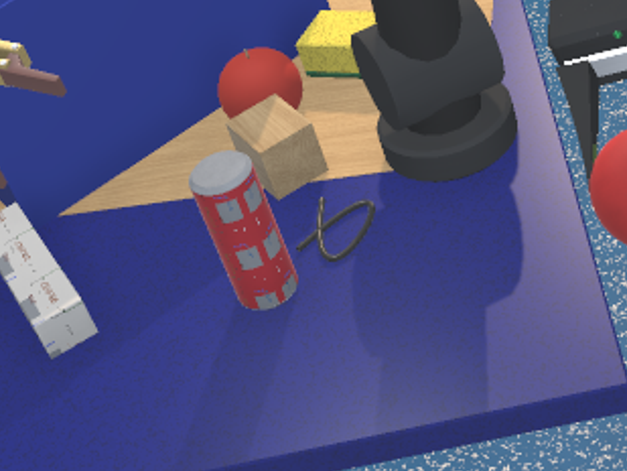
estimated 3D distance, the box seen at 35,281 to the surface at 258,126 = 0.24 m
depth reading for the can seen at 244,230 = 1.16 m
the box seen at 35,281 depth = 1.27 m
